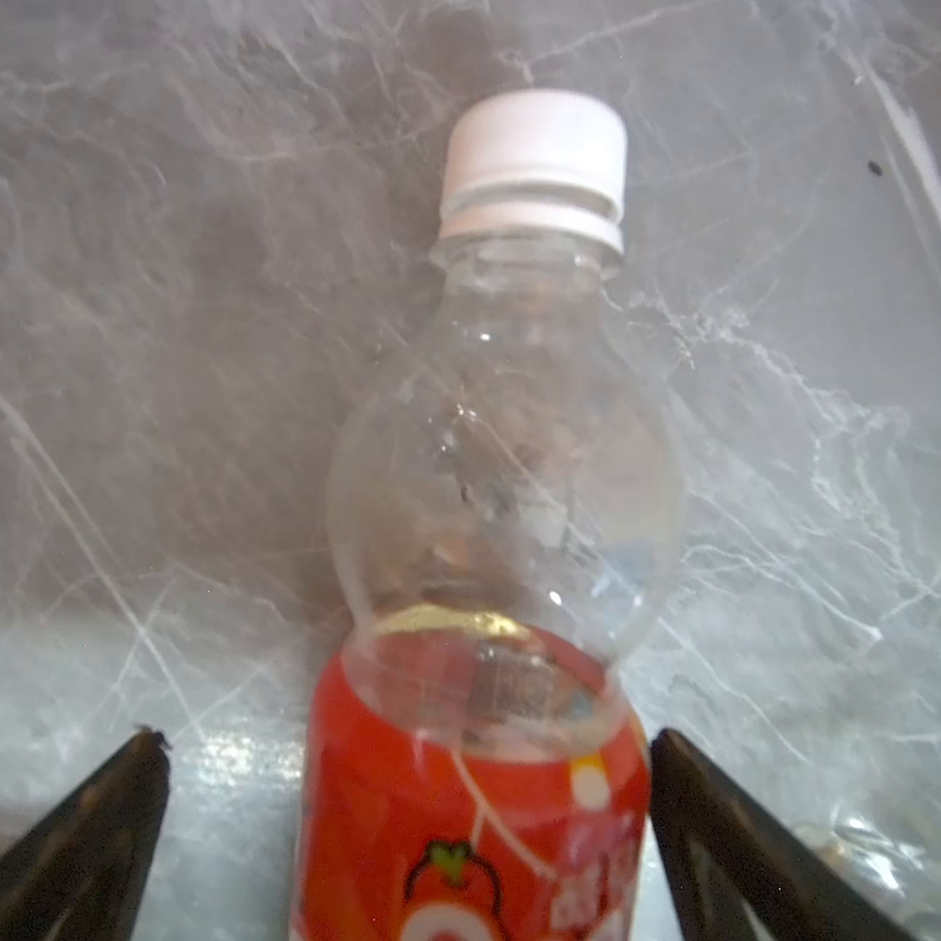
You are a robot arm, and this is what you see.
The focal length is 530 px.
Please find the distance between the bottle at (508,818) and the gripper's fingertips. Roughly is fine. Answer: 1 in
